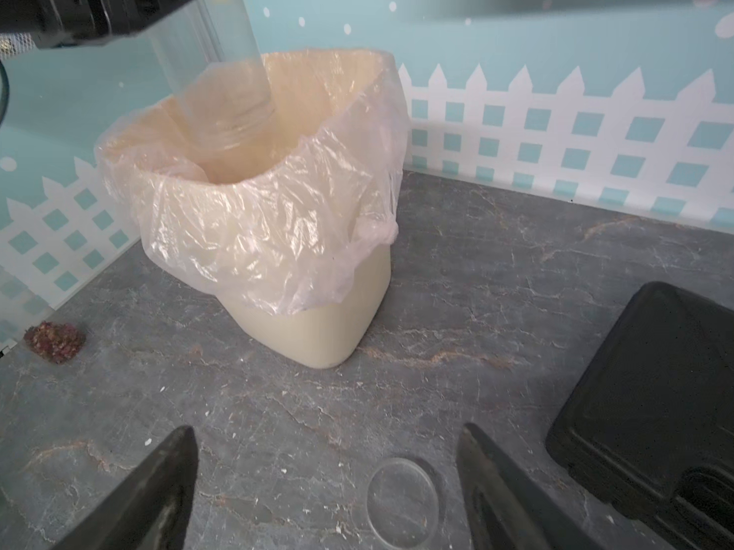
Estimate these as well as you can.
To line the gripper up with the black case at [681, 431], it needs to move 10 inches to the right.
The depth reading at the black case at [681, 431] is 9 inches.
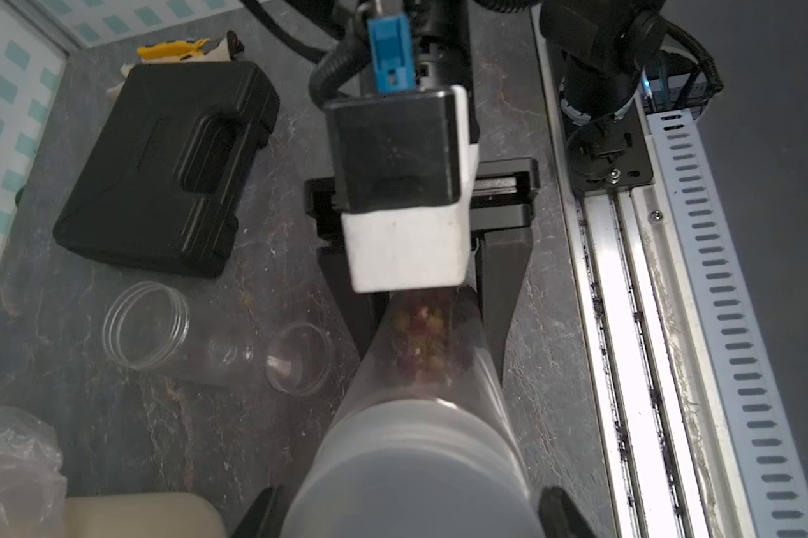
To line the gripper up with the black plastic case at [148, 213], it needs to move 11 inches to the left.
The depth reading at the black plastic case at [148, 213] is 17 inches.
